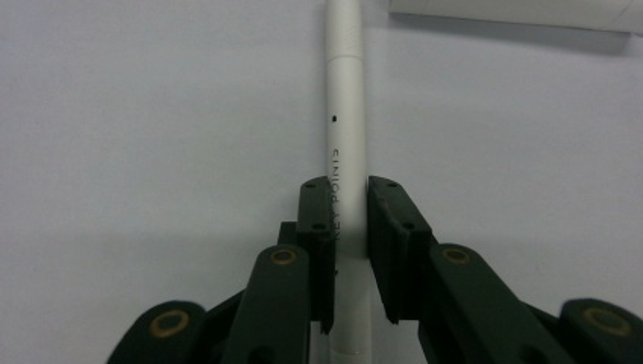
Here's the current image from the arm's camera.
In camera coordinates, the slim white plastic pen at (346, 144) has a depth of 9.3 centimeters.
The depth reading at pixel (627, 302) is 10.8 centimeters.
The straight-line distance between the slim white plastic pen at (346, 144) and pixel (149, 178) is 7.1 centimeters.
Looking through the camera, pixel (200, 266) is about 11.0 centimeters away.
